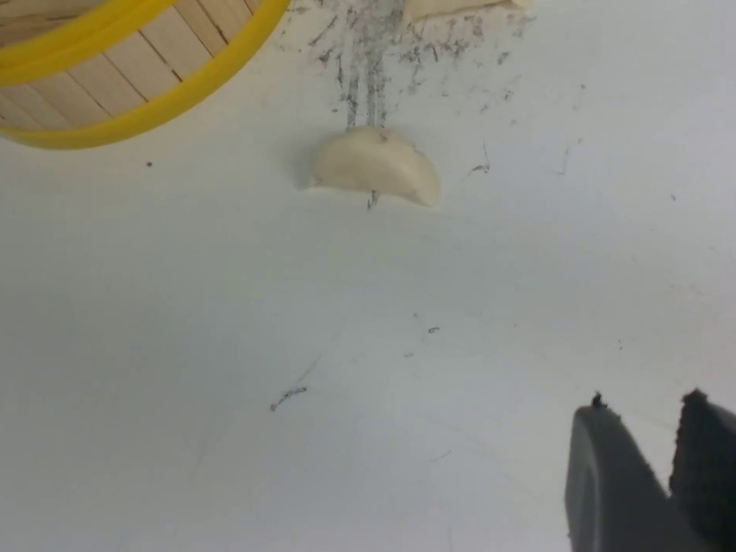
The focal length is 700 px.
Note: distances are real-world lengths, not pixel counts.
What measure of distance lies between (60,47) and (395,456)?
0.702 feet

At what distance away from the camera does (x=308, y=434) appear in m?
0.269

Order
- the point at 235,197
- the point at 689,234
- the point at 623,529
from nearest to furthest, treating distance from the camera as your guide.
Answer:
the point at 623,529 → the point at 689,234 → the point at 235,197

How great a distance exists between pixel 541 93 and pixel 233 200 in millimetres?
141

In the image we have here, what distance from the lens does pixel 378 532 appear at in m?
0.248

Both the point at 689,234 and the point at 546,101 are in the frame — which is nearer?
the point at 689,234

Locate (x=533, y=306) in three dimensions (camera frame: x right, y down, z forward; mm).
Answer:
(62, 11, 263)

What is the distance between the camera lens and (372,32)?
33.1 cm

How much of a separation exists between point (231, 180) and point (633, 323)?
18.3cm

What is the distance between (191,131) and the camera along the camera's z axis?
1.119 ft

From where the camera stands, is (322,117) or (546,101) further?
(322,117)

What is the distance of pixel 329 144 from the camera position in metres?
0.287

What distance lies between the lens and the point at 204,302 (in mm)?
304

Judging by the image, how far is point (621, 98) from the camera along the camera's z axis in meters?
0.283

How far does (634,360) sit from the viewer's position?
0.246 meters

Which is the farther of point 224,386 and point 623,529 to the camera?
point 224,386

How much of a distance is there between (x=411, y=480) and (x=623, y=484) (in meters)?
0.170

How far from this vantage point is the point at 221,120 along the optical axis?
0.338m

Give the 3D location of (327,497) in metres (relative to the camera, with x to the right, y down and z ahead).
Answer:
(-0.015, 0.082, 0.258)

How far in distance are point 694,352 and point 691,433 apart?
0.504ft

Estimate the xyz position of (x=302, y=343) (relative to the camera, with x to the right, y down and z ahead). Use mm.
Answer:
(-26, 27, 284)

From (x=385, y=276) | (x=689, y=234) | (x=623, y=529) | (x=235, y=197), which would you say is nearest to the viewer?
(x=623, y=529)

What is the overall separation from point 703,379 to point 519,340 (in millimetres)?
62
